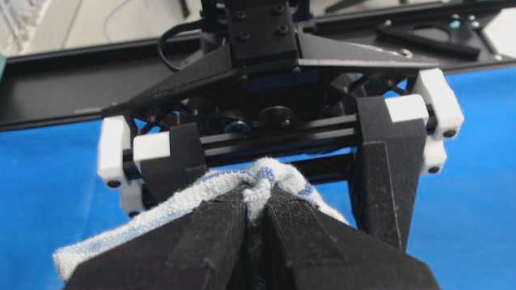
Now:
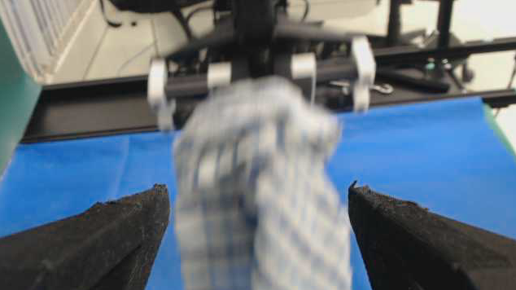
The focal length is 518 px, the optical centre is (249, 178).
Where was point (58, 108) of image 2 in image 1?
[26, 84]
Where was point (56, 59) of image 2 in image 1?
[38, 8]
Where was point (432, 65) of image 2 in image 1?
[457, 23]
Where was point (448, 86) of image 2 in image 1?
[478, 51]
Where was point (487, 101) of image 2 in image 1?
out of view
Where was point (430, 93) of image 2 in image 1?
[457, 59]
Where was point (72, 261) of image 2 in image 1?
on the gripper
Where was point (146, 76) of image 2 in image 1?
[125, 43]
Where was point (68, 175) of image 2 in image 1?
[36, 172]
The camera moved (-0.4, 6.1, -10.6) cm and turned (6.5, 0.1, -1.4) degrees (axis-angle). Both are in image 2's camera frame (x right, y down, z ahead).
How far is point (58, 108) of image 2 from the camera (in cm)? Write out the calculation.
Same point in image 1: (26, 84)
Lens distortion: small
With the camera's turn undone = (26, 84) rotated by (-6.5, -0.1, 1.4) degrees = (30, 138)
Disparity in y = 138 - 108 = 30 px
Pixels from centre = 138 - 178 = -40 px
Depth = (focal length × move down - pixels from centre × move ahead) / disparity = (518 × 6.1 - (-40) × (-10.6)) / 30 = (3159.8 - 424) / 30 = 2735.8 / 30 = 91.2 cm
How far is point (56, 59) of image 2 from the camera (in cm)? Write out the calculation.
Same point in image 1: (38, 8)
Lens distortion: small
With the camera's turn undone = (38, 8) rotated by (-6.5, -0.1, 1.4) degrees = (47, 66)
Disparity in x = 47 - 56 = -9 px, too small to triangulate
Depth ≈ 256.6 cm
